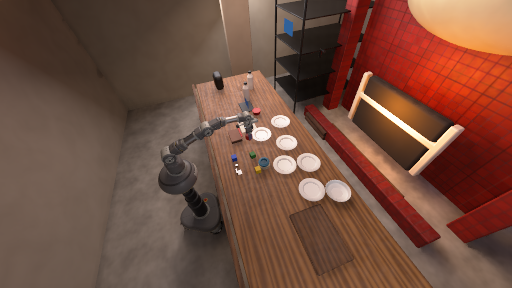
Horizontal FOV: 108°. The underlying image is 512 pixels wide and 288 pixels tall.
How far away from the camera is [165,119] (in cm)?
392.2

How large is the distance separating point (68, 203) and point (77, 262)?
60.8cm

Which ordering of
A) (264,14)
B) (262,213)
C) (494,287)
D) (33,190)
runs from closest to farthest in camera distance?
1. (262,213)
2. (33,190)
3. (494,287)
4. (264,14)

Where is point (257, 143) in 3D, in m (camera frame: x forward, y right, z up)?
(2.022, 0.016, 0.005)

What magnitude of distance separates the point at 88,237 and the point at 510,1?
4.377 m

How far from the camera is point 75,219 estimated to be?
2.054m

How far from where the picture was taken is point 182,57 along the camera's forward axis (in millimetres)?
3845

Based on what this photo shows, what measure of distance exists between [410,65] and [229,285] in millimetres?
3366

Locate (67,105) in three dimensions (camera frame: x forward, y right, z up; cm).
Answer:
(244.4, -243.3, 49.7)

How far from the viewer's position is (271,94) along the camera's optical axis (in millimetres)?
2625

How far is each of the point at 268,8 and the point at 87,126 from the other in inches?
147.87

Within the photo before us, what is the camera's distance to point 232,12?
3059mm

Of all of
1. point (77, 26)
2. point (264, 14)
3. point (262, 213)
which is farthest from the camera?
point (264, 14)

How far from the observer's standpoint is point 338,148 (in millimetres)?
2954

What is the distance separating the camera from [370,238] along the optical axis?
1342 mm

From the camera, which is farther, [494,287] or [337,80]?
[337,80]

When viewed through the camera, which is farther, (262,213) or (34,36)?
(34,36)

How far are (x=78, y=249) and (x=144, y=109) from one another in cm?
297.3

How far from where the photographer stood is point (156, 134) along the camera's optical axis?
11.903ft

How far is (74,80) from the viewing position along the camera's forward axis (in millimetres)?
2729

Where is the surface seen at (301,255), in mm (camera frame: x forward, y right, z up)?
(1297, 312, -764)

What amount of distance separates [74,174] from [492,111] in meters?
4.480

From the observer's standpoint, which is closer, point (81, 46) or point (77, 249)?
point (77, 249)
